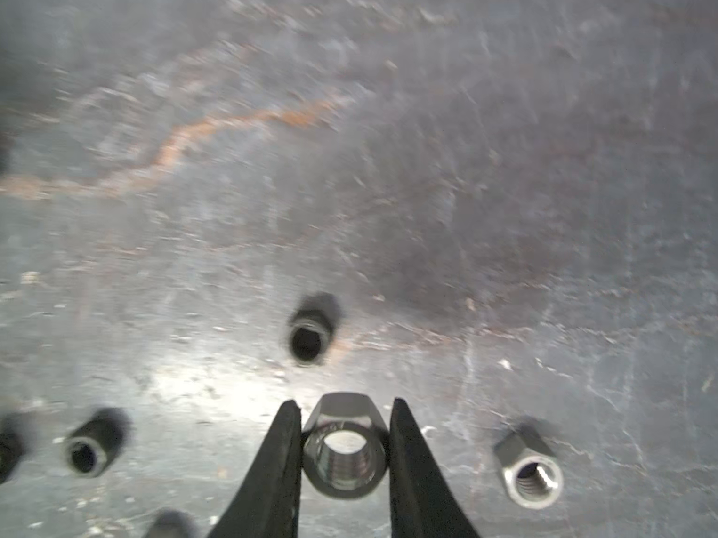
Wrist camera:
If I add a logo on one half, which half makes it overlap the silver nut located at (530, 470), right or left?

Right.

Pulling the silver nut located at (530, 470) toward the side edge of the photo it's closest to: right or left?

Right.

